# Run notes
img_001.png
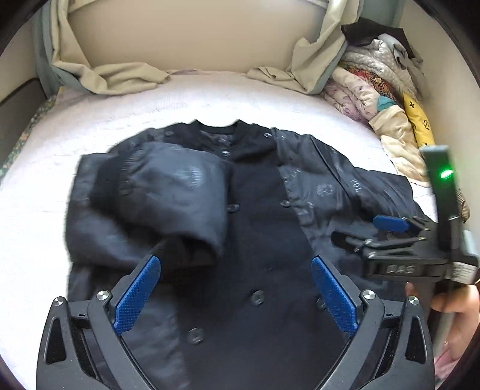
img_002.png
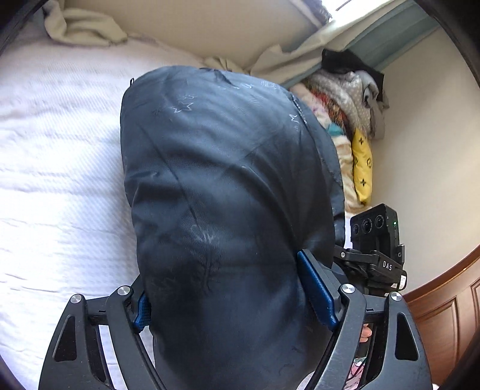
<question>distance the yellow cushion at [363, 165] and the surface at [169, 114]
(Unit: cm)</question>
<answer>83.0 cm.</answer>
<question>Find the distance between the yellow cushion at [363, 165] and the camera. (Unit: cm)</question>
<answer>65.6 cm.</answer>
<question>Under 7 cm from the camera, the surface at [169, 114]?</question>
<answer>No.</answer>
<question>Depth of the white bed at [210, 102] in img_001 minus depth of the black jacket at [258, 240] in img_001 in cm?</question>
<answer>24.3 cm.</answer>
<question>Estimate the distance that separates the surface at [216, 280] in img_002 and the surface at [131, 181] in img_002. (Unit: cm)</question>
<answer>6.9 cm.</answer>
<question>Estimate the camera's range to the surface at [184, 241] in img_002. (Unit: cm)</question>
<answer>7.7 cm.</answer>
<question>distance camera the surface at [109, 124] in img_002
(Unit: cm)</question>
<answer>22.3 cm.</answer>
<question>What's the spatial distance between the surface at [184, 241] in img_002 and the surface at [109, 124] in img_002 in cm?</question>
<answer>26.8 cm.</answer>
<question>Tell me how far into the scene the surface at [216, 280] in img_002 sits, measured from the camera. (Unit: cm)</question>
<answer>7.6 cm.</answer>
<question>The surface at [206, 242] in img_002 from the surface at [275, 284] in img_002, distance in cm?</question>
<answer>4.4 cm.</answer>
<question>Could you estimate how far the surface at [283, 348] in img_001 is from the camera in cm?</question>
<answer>14.3 cm.</answer>
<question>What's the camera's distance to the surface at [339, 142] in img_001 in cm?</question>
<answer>42.8 cm.</answer>
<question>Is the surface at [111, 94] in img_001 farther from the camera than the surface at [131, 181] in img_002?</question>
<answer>Yes.</answer>
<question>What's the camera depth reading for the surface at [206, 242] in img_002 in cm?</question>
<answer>7.8 cm.</answer>
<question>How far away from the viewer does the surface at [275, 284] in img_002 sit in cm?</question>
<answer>8.9 cm.</answer>
